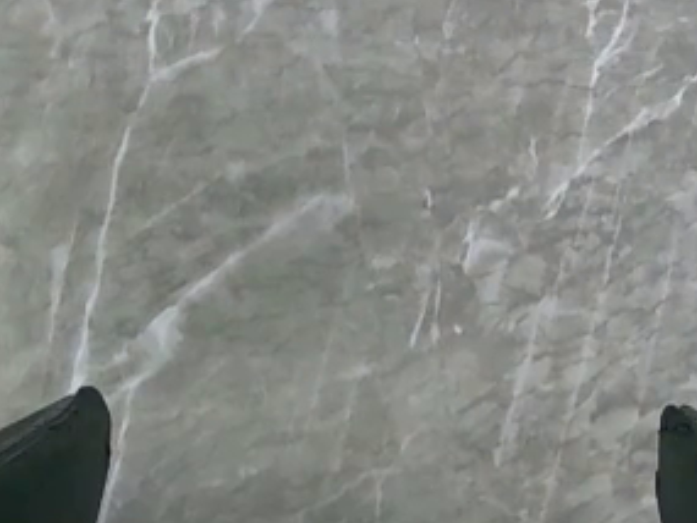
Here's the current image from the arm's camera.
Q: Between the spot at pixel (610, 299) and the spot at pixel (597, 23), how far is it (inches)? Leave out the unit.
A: 5.1
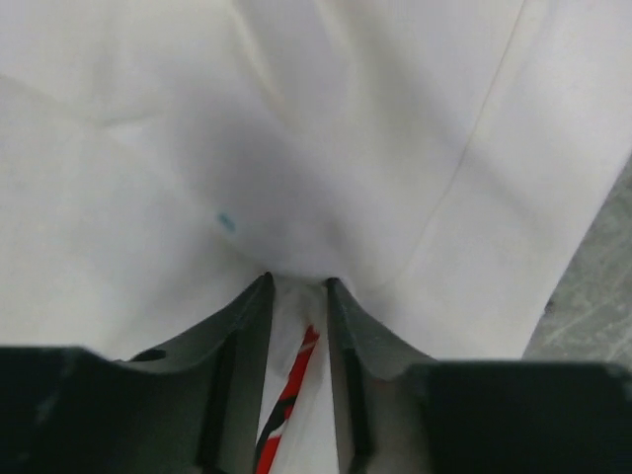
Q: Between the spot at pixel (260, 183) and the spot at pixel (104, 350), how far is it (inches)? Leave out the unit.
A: 3.5
